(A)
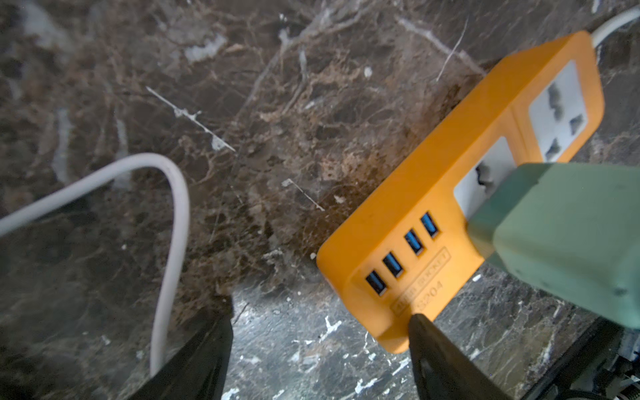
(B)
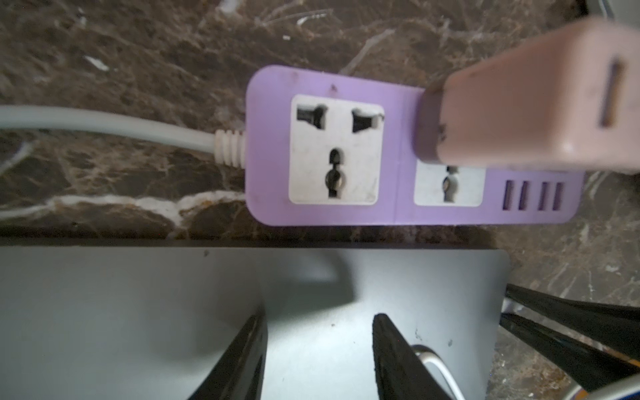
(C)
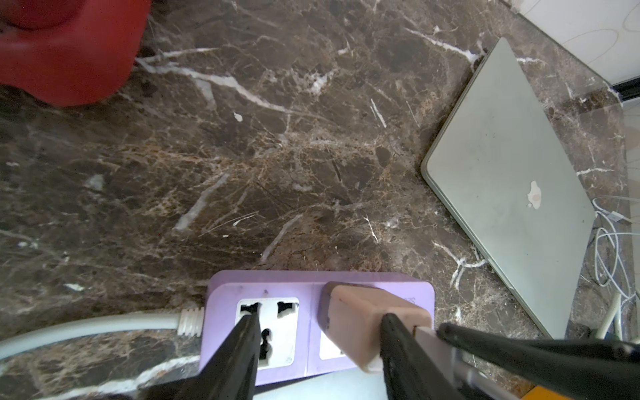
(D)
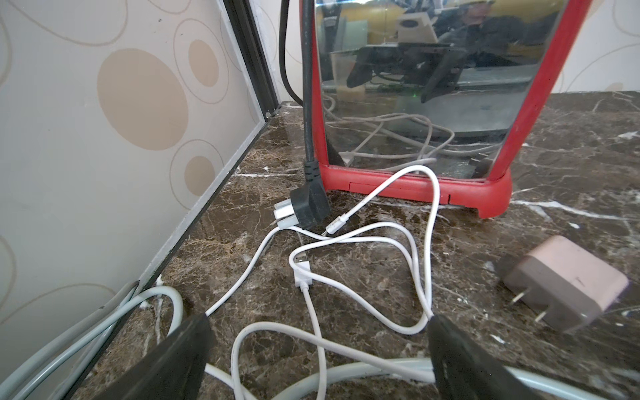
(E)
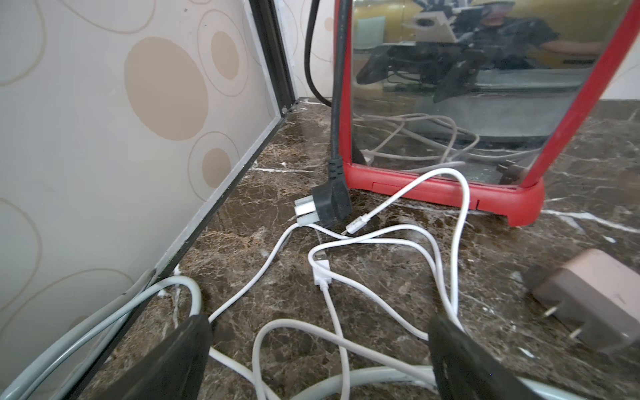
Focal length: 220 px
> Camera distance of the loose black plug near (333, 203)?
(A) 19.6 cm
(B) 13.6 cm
(A) 19.6 cm
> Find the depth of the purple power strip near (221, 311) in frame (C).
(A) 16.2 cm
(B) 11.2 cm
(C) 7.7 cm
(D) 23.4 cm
(B) 11.2 cm
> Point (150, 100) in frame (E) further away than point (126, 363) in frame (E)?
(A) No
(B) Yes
(B) Yes
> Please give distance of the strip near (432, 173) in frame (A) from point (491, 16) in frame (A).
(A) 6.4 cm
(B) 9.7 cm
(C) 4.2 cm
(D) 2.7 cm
(B) 9.7 cm
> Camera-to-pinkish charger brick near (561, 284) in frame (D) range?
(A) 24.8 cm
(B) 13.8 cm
(B) 13.8 cm
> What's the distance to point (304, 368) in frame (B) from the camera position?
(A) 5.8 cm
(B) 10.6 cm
(B) 10.6 cm
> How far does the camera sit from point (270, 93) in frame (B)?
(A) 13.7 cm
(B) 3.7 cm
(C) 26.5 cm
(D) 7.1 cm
(D) 7.1 cm
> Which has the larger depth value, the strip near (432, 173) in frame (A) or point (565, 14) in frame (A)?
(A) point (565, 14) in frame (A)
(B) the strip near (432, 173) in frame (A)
(A) point (565, 14) in frame (A)
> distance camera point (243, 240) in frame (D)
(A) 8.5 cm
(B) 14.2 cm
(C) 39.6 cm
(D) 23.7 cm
(D) 23.7 cm
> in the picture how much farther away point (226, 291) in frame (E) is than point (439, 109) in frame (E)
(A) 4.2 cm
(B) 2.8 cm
(A) 4.2 cm
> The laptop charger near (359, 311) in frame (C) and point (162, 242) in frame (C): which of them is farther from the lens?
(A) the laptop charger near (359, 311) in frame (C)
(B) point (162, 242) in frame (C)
(B) point (162, 242) in frame (C)
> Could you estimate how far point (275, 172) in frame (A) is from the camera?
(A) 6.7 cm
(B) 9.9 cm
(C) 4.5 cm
(B) 9.9 cm
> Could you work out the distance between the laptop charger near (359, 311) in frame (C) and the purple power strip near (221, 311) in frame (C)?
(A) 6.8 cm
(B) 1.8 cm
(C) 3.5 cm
(A) 6.8 cm
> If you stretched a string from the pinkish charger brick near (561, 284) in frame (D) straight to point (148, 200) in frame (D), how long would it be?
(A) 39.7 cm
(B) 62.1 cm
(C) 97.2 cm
(A) 39.7 cm
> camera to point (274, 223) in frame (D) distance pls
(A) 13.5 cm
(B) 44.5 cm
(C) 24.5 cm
(C) 24.5 cm
